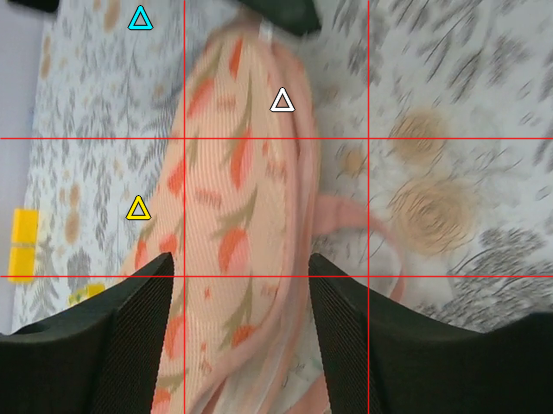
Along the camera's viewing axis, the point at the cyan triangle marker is 39.0 cm out.
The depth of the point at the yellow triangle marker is 35.4 cm.
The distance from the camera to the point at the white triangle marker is 16.8 cm.
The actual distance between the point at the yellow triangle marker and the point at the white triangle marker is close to 23.6 cm.
